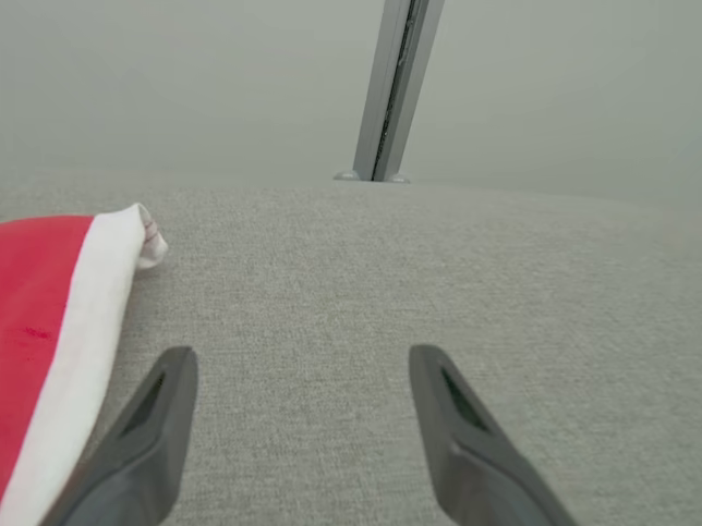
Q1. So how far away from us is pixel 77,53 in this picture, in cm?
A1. ~59.6cm

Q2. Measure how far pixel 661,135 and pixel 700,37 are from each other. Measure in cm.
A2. ~13.3cm

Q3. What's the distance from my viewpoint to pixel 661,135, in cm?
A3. ~82.4cm

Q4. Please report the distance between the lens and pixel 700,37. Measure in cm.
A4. ~75.2cm

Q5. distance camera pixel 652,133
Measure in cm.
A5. ~82.1cm

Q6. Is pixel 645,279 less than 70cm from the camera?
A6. Yes

